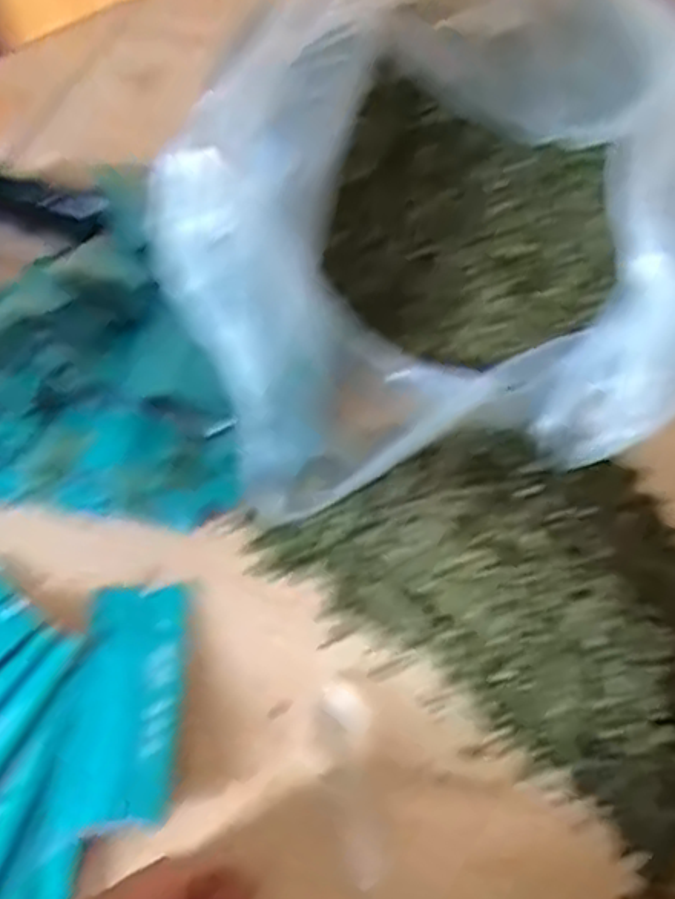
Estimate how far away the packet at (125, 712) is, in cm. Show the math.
Opposite edges: (138, 588), (109, 831)
True size ~ 12.9 cm
Size in pixels = sqrt((138 - 109)**2 + (831 - 588)**2) = 245 px
Focal length ~ 920 px
Depth = focal length * true size / size in pixels = 920 * 12.9 / 245 = 48.4 cm
